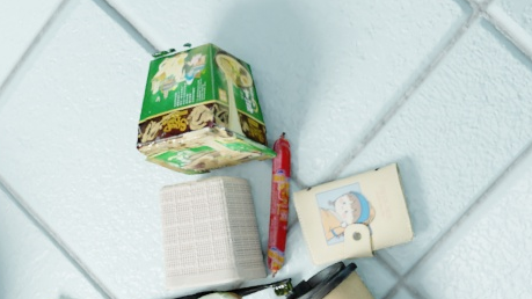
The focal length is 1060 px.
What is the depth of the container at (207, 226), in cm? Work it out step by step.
Opposite edges: (213, 176), (213, 290)
Real span ≈ 12.1 cm
Span in pixels = 290 − 176 = 114 px
Distance from the camera = focal length × real span / span in pixels = 1060 × 12.1 / 114 = 112.5 cm
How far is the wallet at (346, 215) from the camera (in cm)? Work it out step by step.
Opposite edges: (302, 232), (406, 203)
Real span ≈ 11.2 cm
Span in pixels = √((406 − 302)² + (232 − 203)²) = 108 px
Distance from the camera = focal length × real span / span in pixels = 1060 × 11.2 / 108 = 109.9 cm
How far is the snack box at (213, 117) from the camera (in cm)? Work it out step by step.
Opposite edges: (136, 147), (272, 147)
Real span ≈ 14.2 cm
Span in pixels = 272 − 136 = 136 px
Distance from the camera = focal length × real span / span in pixels = 1060 × 14.2 / 136 = 110.7 cm
